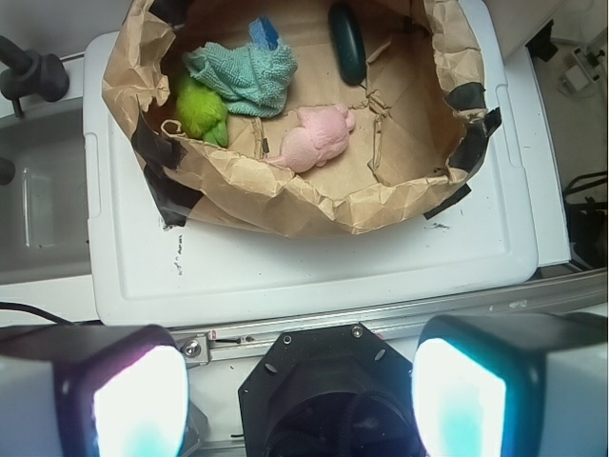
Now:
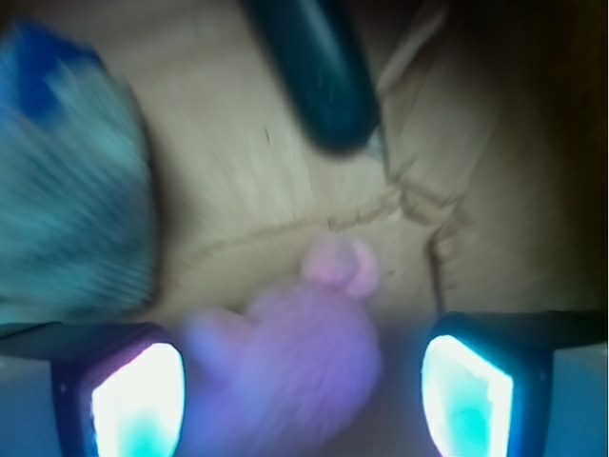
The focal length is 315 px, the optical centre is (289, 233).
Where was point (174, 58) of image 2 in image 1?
[298, 41]
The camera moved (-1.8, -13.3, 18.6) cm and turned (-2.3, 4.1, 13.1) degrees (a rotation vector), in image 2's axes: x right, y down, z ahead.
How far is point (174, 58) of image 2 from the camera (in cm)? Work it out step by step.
Match in image 1: (298, 41)
Lens distortion: small
With the camera's turn undone = (298, 41) rotated by (2.3, -4.1, -13.1) degrees = (229, 28)
Disparity in x = 229 − 174 = 55 px
Pixels from centre = 229 − 289 = -60 px
Depth = (focal length × move right − pixels from centre × move ahead) / disparity = (315 × (-1.8) − (-60) × 18.6) / 55 = (-567 − (-1116)) / 55 = 549 / 55 = 10.0 cm
